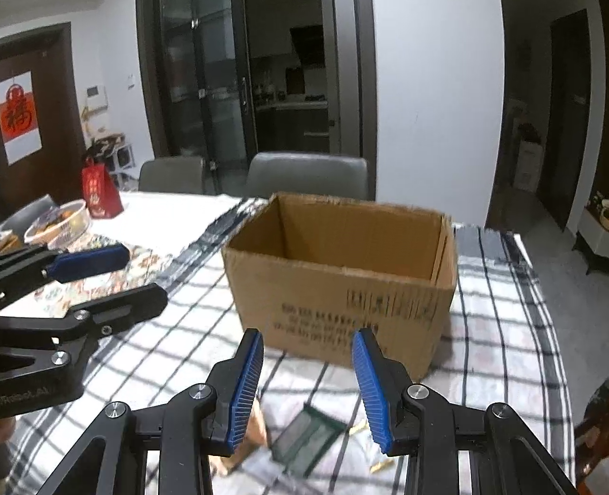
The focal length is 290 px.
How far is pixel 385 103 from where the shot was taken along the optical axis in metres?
1.191

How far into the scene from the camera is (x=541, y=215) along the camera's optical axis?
7.050 ft

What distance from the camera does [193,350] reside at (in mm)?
363

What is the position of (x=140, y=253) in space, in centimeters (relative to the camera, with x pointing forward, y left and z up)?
(60.6, 38.1, -1.1)

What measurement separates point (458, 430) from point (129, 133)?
245.3 cm

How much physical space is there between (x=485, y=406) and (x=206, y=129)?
196.4cm

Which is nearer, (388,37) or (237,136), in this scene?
(388,37)

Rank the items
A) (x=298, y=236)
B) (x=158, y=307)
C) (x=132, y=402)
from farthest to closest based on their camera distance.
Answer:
(x=298, y=236), (x=132, y=402), (x=158, y=307)

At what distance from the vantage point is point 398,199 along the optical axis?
1.421m

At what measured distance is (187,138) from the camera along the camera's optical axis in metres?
1.849

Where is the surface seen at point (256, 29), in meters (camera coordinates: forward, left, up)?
(2.989, 0.621, 2.812)

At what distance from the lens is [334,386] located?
1.013 ft

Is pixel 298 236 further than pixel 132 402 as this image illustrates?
Yes

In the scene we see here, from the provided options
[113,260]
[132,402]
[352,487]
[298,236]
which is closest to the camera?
[113,260]

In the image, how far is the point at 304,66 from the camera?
10.877ft

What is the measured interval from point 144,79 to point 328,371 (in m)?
2.138

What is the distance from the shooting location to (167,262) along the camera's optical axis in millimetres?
558

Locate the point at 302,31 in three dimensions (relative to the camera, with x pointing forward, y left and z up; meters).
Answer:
(2.871, 0.028, 2.639)

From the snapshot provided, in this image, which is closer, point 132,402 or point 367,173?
point 132,402

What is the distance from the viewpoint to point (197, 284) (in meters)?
0.489

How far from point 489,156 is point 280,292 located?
50.70 inches

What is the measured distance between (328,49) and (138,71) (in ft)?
4.277

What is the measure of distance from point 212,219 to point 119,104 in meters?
1.889
